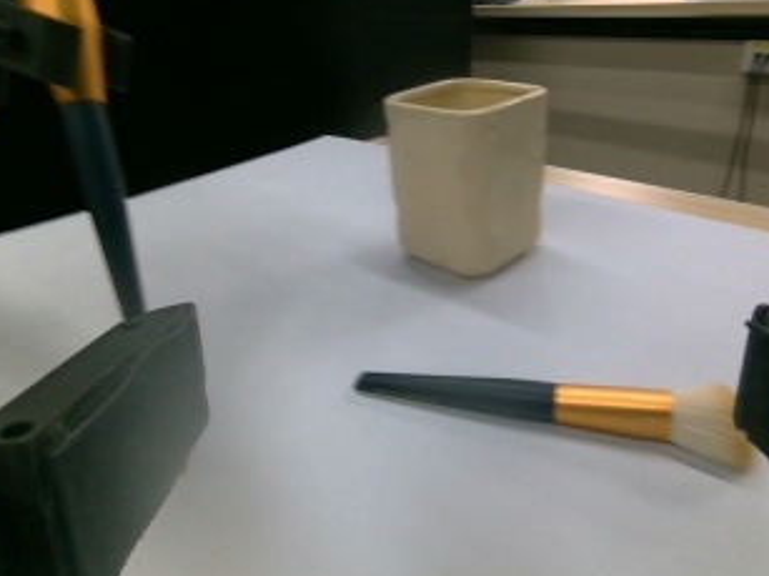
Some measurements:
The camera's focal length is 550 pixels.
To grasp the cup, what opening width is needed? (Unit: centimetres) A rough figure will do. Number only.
10

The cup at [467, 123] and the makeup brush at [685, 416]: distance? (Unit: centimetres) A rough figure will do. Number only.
18

